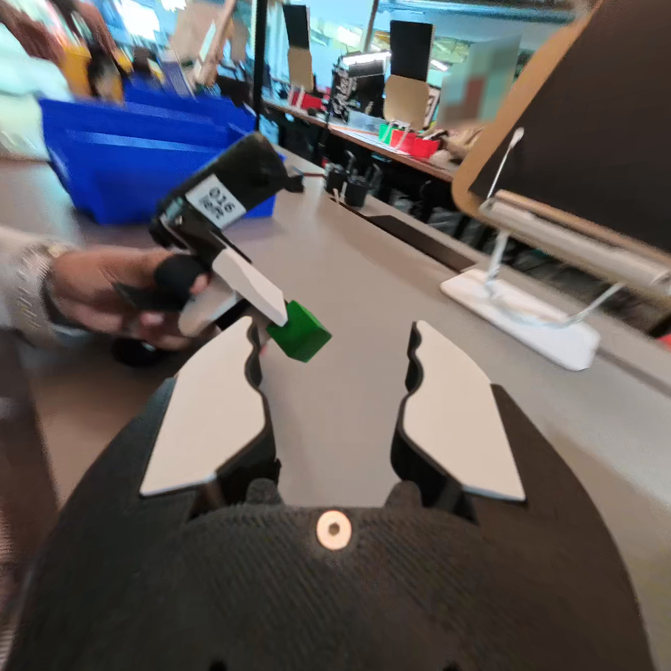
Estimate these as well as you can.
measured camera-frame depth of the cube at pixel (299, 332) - 15.9 cm
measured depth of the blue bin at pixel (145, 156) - 34.5 cm
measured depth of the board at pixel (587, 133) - 31.7 cm
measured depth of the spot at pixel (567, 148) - 32.6 cm
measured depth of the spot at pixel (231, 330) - 11.3 cm
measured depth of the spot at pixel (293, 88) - 238.9 cm
